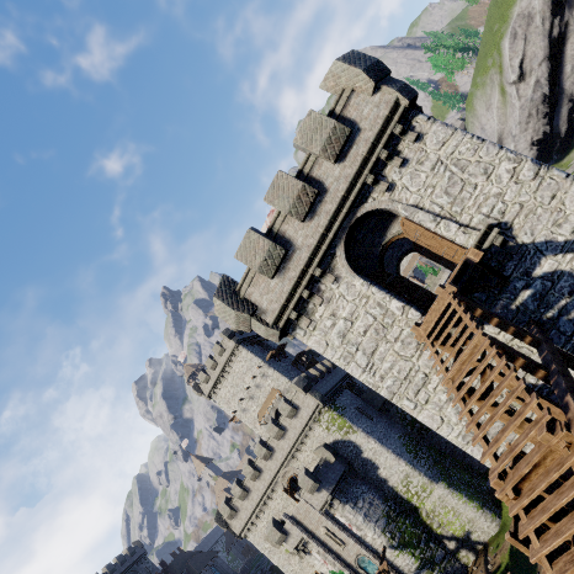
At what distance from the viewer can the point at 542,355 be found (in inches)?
394

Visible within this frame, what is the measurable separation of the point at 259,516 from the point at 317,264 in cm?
4175

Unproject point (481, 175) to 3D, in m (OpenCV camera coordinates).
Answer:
(6.77, -3.89, 13.71)

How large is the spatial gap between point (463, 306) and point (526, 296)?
4359mm

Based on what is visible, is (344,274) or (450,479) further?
(450,479)

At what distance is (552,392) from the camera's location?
1294cm

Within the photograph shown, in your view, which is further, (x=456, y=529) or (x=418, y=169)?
(x=456, y=529)

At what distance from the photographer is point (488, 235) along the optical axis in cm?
1329

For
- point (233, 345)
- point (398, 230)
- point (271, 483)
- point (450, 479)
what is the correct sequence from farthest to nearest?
point (233, 345), point (271, 483), point (450, 479), point (398, 230)

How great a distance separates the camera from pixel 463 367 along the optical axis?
32.0 ft

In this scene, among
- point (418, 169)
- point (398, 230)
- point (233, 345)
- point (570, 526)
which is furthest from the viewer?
point (233, 345)

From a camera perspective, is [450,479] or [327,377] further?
[327,377]

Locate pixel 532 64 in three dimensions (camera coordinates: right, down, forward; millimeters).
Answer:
(36376, -32885, 58132)

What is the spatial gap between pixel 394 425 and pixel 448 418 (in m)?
36.2

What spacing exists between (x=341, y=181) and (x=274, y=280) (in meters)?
4.66

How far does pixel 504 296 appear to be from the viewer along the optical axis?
13450 mm

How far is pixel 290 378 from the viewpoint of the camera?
5672 cm

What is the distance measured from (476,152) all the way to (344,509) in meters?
36.9

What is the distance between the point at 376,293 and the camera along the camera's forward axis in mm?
14797

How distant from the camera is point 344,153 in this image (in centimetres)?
1495

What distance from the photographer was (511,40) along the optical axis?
191ft

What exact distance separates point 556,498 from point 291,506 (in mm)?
44138

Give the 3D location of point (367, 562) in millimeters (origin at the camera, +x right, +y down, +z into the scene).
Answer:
(7946, 26903, 38464)
